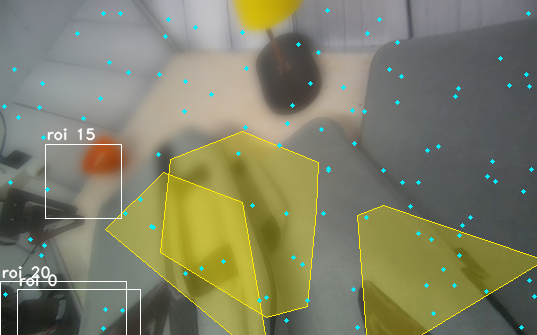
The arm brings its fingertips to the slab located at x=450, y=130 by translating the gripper eight inches to the right, one inch up and six inches forward.
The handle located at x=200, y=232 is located seven inches from the end effector's fingertips.
